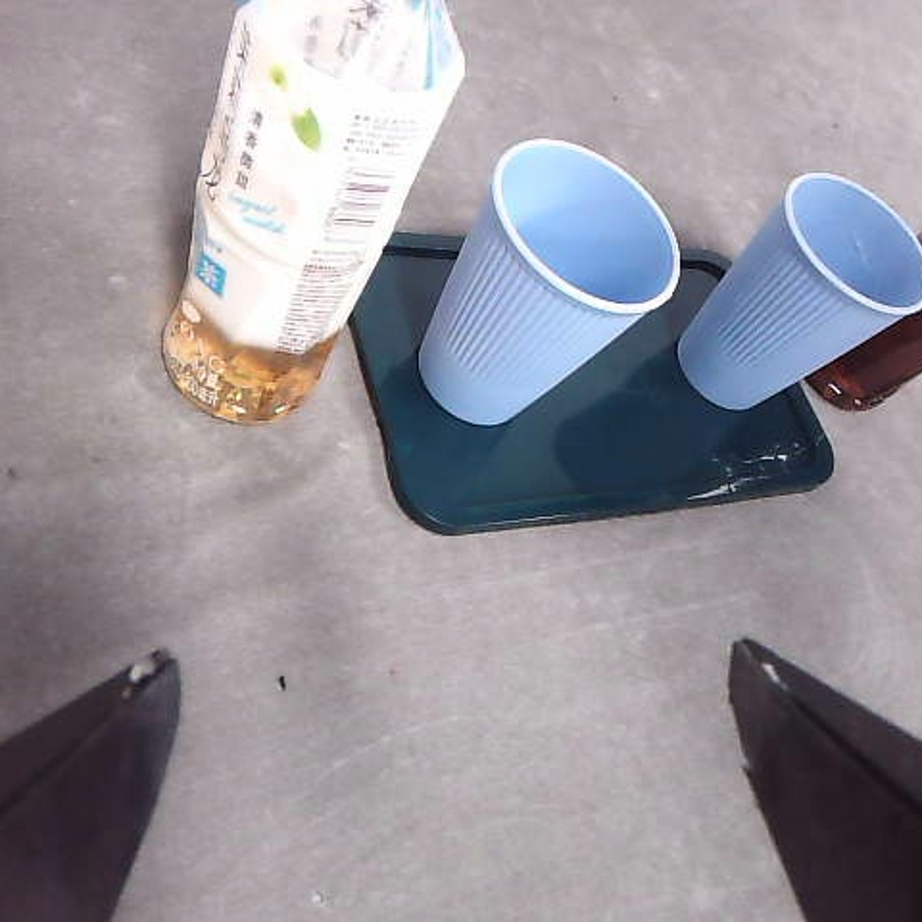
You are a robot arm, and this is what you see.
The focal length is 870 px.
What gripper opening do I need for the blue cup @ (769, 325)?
71 millimetres
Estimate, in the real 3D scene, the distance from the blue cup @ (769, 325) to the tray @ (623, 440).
89 millimetres
